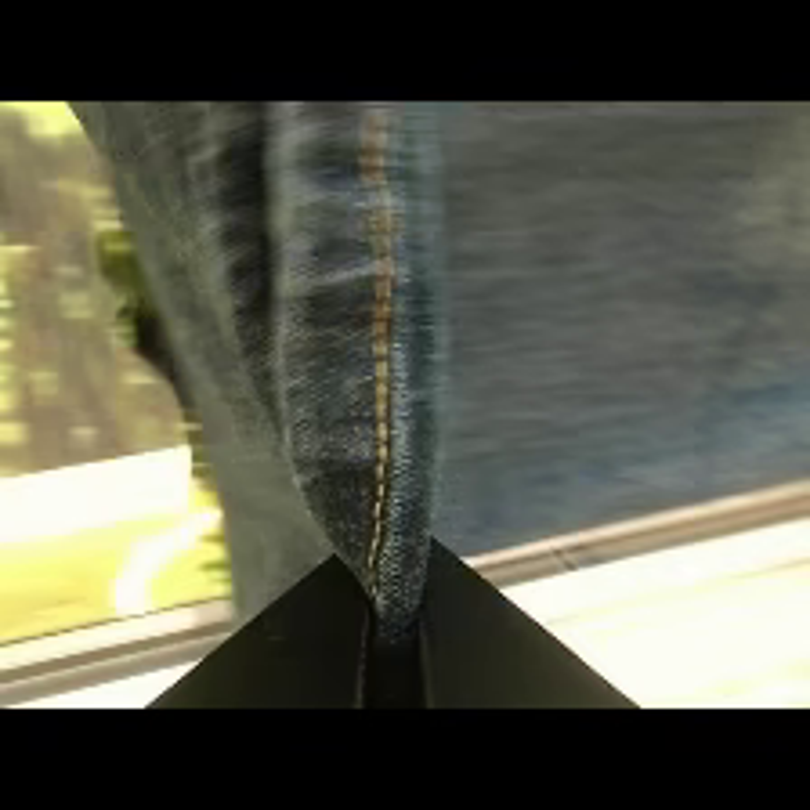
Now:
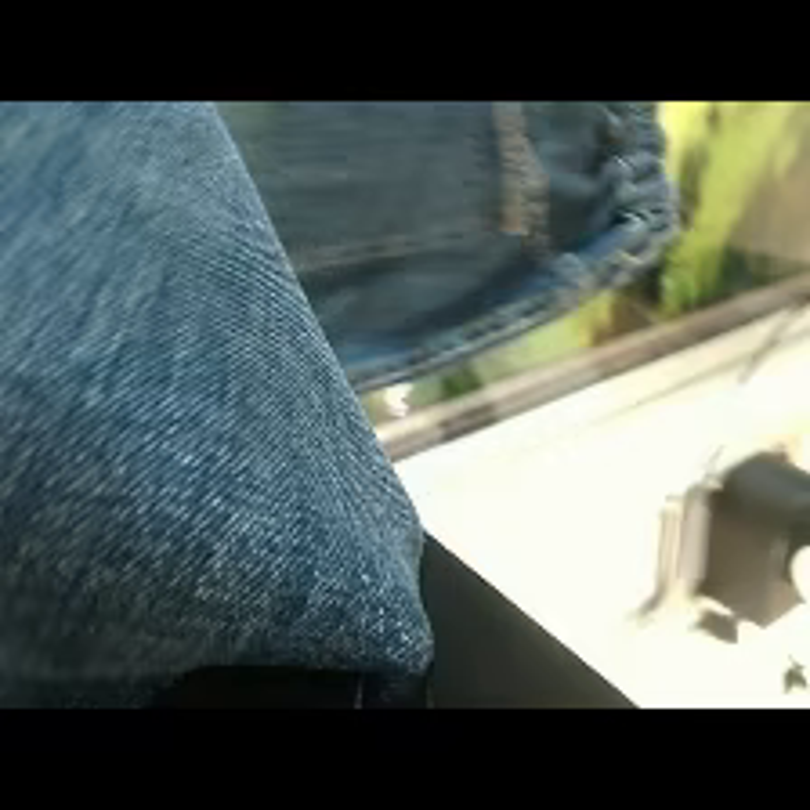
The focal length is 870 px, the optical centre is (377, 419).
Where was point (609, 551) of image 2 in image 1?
out of view
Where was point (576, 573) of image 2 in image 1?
out of view
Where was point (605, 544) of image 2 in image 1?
out of view
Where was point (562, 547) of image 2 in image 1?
out of view
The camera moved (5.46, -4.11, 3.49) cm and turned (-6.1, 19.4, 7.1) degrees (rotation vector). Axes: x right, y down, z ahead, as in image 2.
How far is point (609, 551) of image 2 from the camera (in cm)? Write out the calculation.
In image 1: out of view, so can't triangulate
Estimated depth ~ 68.4 cm
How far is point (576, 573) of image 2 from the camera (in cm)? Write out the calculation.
In image 1: out of view, so can't triangulate
Estimated depth ~ 67.0 cm
